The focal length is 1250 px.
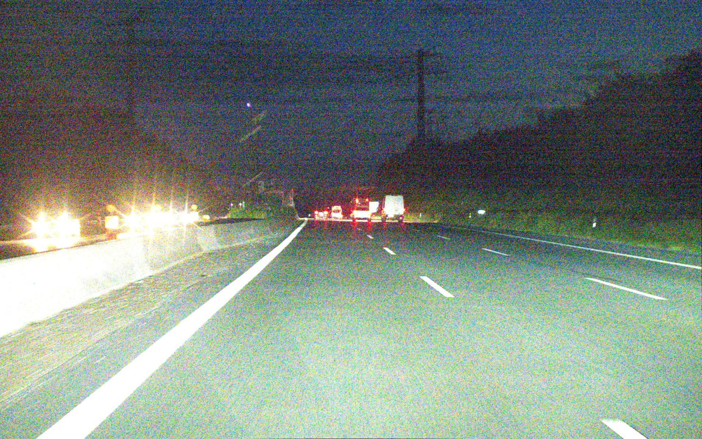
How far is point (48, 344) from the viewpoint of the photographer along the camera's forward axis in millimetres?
13091

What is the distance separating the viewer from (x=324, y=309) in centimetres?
1756

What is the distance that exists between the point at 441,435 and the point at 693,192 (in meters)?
56.4

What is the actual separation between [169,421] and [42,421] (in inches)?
34.2

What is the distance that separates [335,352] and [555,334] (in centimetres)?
332

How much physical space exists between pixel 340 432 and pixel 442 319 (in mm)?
8211

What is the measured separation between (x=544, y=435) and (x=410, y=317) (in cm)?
841

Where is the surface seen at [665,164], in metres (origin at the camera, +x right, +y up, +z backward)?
(17.07, 2.70, -67.49)

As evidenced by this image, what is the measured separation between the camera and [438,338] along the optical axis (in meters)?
14.0

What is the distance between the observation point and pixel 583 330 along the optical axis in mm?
15217

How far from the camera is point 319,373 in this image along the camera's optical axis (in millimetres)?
11087

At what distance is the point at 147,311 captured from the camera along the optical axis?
17.0 metres

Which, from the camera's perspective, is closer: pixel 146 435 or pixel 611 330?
pixel 146 435

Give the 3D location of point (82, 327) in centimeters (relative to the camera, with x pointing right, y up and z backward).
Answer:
(-314, -132, -1477)

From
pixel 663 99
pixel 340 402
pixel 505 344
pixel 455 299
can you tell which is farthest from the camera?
pixel 663 99

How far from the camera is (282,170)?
260ft

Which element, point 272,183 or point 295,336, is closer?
point 295,336

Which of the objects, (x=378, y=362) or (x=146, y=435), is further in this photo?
(x=378, y=362)

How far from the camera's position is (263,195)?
74068mm

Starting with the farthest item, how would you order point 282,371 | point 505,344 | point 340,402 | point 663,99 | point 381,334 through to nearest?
point 663,99, point 381,334, point 505,344, point 282,371, point 340,402

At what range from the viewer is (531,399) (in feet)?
32.1

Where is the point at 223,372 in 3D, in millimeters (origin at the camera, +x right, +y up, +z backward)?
(-1116, -1397, -11170)

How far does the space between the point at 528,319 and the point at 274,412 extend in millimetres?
8061
